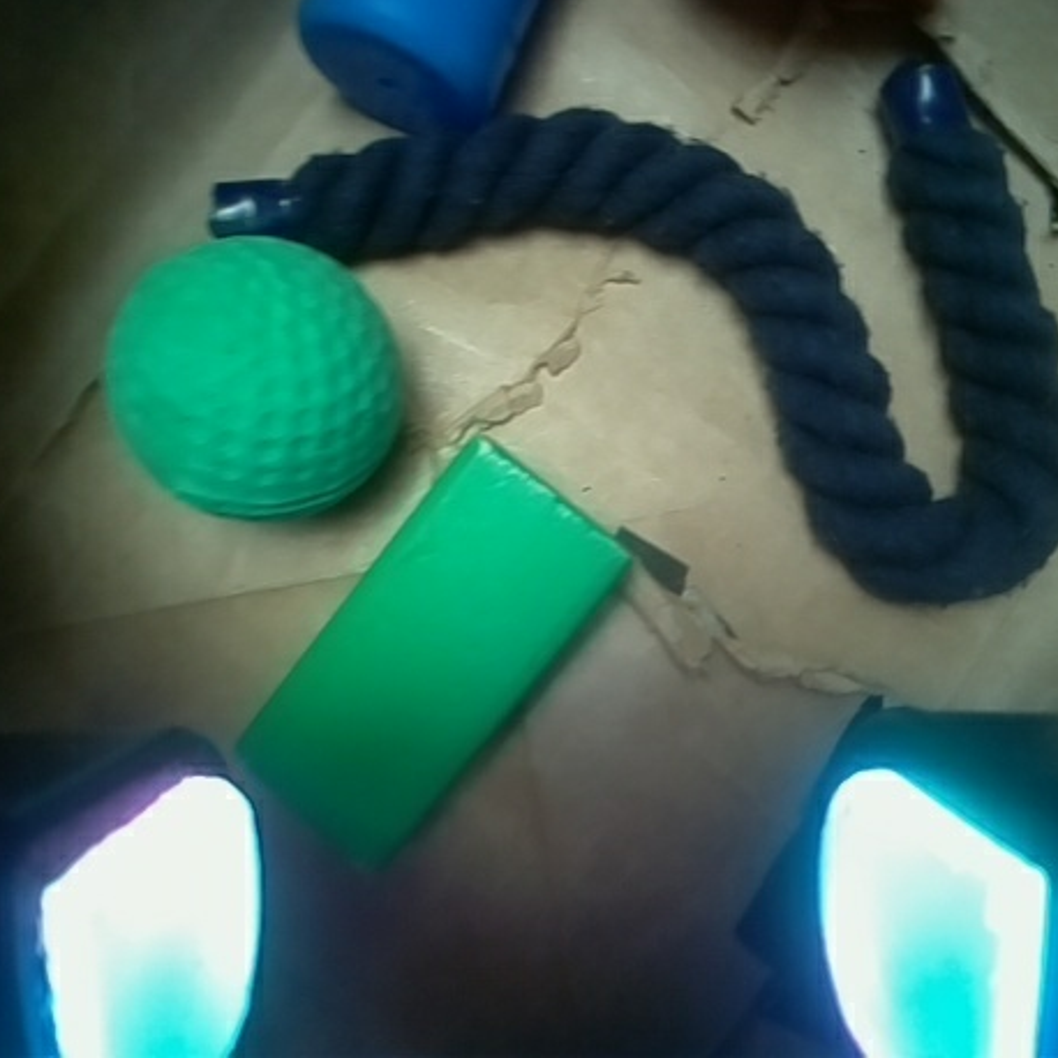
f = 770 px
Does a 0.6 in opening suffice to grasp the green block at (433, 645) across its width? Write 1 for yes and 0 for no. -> 0
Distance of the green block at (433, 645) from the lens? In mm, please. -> 111 mm
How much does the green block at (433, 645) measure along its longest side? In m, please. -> 0.062 m
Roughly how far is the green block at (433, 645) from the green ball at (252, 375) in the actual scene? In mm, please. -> 45 mm
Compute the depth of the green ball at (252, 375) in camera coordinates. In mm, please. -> 95 mm
